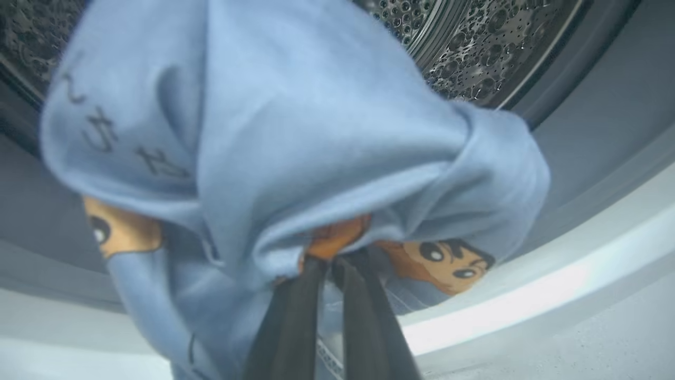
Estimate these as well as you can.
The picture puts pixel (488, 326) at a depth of 0.202 meters.
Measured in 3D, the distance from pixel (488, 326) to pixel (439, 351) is 0.046 meters.
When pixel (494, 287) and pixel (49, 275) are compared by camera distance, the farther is pixel (494, 287).
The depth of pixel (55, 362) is 0.150 meters.
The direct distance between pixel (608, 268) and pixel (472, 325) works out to 0.101 meters.
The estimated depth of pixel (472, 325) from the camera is 0.206 meters.
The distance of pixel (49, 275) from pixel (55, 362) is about 0.094 meters.
